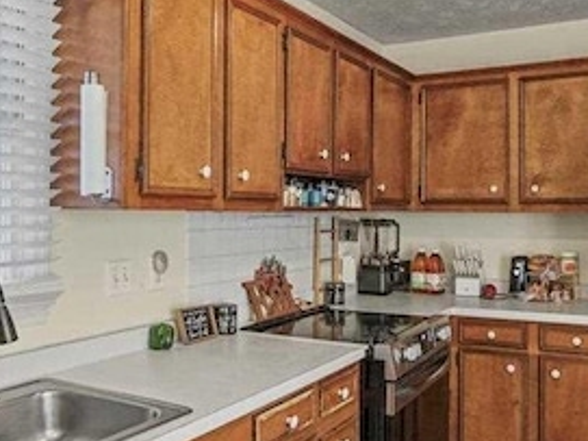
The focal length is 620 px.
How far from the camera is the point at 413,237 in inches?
159

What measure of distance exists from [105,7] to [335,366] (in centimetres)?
134

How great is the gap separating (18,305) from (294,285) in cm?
156

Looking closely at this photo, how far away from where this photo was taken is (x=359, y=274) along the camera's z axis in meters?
3.68

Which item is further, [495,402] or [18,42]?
[495,402]

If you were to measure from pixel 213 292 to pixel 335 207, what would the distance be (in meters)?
0.76

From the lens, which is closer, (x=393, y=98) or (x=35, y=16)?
(x=35, y=16)

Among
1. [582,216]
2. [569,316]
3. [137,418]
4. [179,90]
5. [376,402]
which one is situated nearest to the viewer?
[137,418]

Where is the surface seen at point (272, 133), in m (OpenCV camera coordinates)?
(-0.08, -0.34, 2.41)

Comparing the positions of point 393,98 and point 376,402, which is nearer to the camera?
point 376,402

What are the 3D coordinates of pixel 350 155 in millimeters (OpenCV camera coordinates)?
(274, -315, 3008)

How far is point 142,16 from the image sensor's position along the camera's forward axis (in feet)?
6.04

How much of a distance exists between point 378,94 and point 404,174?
553 millimetres

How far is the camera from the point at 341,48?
9.50ft

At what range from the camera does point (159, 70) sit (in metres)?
1.90

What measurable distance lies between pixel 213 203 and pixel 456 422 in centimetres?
196

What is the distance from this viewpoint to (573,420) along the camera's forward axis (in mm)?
3011

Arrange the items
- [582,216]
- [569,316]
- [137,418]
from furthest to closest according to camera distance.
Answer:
[582,216] > [569,316] > [137,418]

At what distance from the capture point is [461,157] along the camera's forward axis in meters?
3.57

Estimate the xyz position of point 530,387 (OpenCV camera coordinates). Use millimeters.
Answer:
(1180, 832, 3096)

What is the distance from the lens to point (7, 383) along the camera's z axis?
5.79ft

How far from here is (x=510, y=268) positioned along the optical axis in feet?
12.1

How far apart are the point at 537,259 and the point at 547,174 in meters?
0.52
